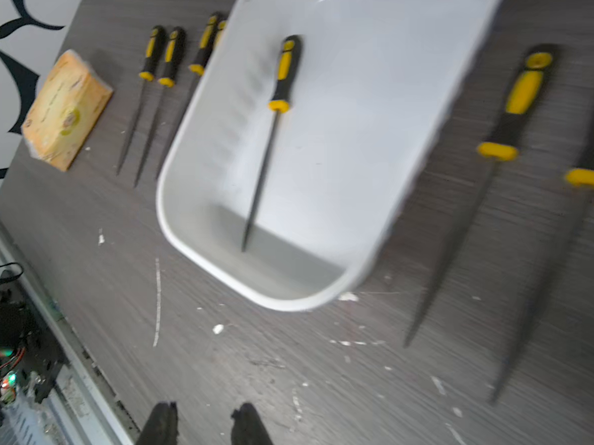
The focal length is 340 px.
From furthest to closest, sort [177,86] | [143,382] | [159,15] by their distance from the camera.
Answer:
1. [159,15]
2. [177,86]
3. [143,382]

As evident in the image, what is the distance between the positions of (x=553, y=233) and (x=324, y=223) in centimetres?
11.7

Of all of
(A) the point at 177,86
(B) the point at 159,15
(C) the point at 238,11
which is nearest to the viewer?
(C) the point at 238,11

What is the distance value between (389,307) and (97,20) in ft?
1.84

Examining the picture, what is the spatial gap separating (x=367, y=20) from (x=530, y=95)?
121 mm

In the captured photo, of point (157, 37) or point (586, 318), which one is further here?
point (157, 37)

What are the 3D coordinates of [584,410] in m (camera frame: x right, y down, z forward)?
(0.127, 0.081, 0.195)

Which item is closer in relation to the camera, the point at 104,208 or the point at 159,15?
the point at 104,208

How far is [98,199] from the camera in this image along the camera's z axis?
377 mm

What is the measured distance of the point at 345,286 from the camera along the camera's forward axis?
18.0 cm

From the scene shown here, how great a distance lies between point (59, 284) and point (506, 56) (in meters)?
0.47

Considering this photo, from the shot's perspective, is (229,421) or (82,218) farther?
(82,218)

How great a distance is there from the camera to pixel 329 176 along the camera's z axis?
264 millimetres

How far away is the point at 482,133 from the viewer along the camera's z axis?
0.24 meters

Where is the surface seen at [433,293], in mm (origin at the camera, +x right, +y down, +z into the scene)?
(76, 40, 228)

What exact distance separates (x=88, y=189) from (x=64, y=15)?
14.92 inches

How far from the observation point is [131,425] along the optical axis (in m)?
0.29

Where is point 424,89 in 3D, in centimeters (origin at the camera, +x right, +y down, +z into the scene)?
(7.8, -8.1, 25.2)

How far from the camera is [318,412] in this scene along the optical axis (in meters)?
0.23

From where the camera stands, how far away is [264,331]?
0.26m

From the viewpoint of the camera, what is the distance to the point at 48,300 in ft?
1.25

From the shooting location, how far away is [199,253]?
0.22 meters

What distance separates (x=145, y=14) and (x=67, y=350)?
1.359 ft
